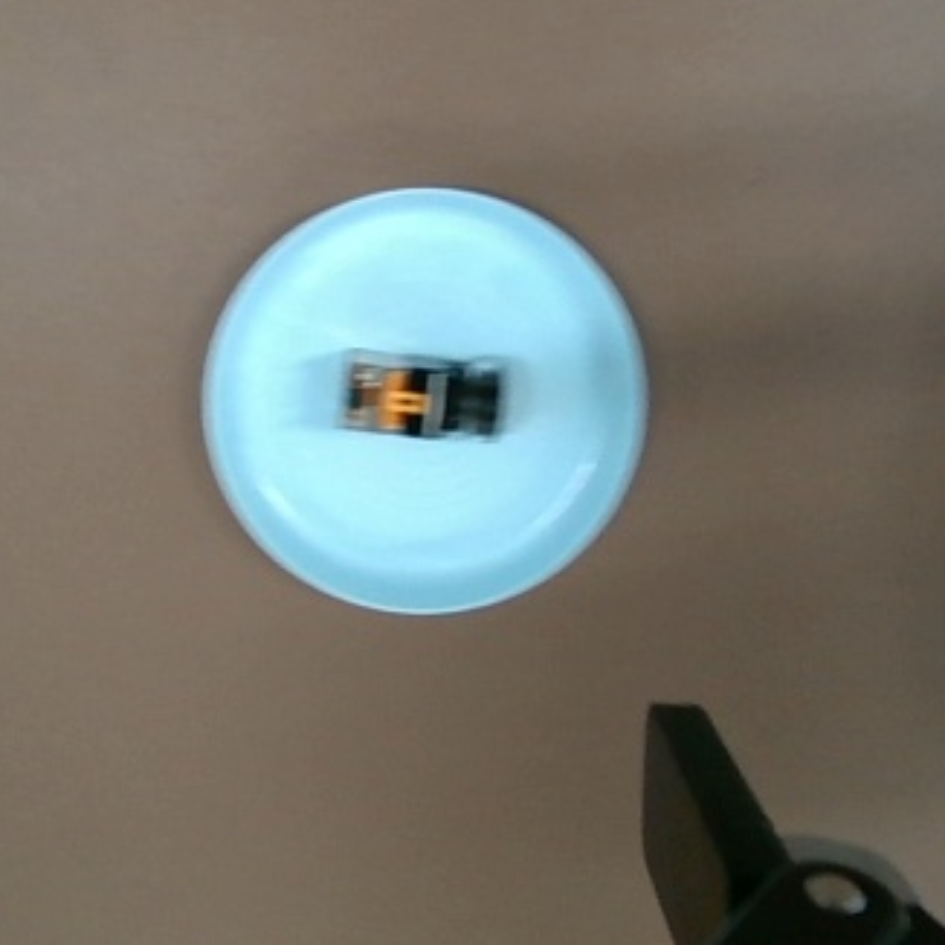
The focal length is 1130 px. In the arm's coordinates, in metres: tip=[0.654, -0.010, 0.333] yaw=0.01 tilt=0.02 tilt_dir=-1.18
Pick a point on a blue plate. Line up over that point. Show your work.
Blue plate: at (392, 523)
Going straight down, the gripper lands at: (356, 412)
Offset right in the image ~ 0.014 m
Offset up in the image ~ -0.056 m
Image right, in the arm's axes = (cos(yaw), sin(yaw)) = (cos(0.01), sin(0.01)) = (1.000, 0.010)
Image up, in the arm's axes = (-sin(yaw), cos(yaw)) = (-0.010, 1.000)
Move = offset right * image right + offset up * image up = 0.014 * (1.000, 0.010) + (-0.056) * (-0.010, 1.000) = (0.015, -0.056) m
Target = tip + move = (0.654, -0.010) + (0.015, -0.056) = (0.669, -0.066) m
Distance to move = sqrt(0.015**2 + (-0.056)**2) = 0.058 m
Lined up already (within 0.02 m)? 0.058 >= 0.02, so no
